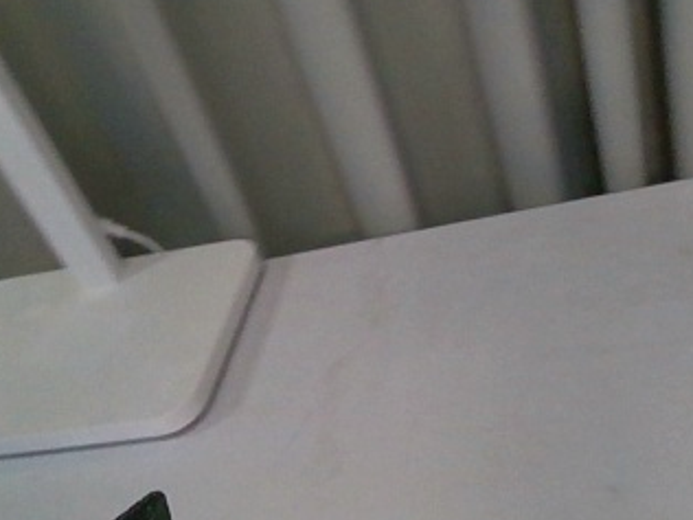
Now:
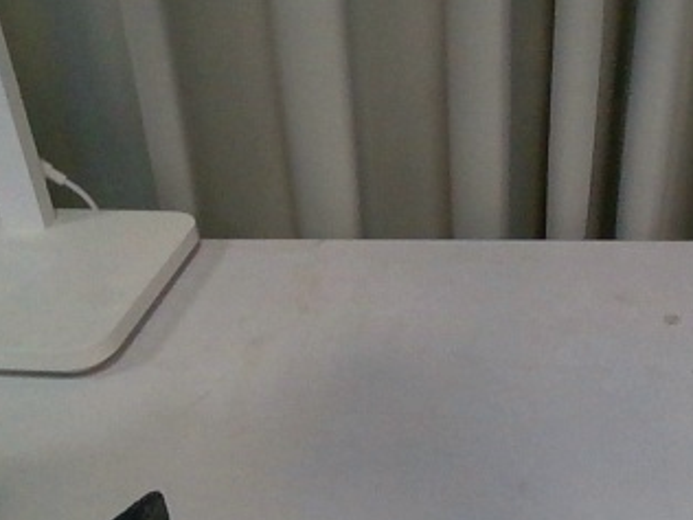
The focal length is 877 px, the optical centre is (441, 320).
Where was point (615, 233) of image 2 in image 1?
[674, 172]
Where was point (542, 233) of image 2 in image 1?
[599, 186]
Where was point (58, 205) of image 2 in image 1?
[125, 256]
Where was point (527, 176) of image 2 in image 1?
[574, 130]
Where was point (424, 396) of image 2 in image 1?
[503, 401]
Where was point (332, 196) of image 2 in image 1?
[383, 191]
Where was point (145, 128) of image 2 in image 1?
[188, 164]
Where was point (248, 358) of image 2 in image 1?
[329, 388]
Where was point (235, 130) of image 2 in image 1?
[275, 144]
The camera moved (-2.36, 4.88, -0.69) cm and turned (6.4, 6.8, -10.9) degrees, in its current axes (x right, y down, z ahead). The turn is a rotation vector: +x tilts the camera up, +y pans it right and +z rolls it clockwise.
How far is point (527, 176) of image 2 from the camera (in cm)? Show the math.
Same point in image 1: (574, 130)
Lens distortion: small
With the camera's turn undone = (574, 130) rotated by (-6.4, -6.8, 10.9) degrees = (491, 250)
Disparity in y = 250 - 176 = 74 px
Pixels from centre = 250 - 320 = -70 px
Depth = (focal length * move down - pixels from centre * move ahead) / disparity = (877 * 4.88 - (-70) * (-0.69)) / 74 = (4279.76 - 48.3) / 74 = 4231.46 / 74 = 57.2 cm
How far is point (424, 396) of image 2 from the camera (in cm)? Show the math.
Same point in image 1: (503, 401)
Lens distortion: small
With the camera's turn undone = (503, 401) rotated by (-6.4, -6.8, 10.9) degrees = (373, 501)
Disparity in y = 501 - 396 = 105 px
Pixels from centre = 501 - 320 = 181 px
Depth = (focal length * move down - pixels from centre * move ahead) / disparity = (877 * 4.88 - 181 * (-0.69)) / 105 = (4279.76 - (-124.89)) / 105 = 4404.65 / 105 = 41.9 cm
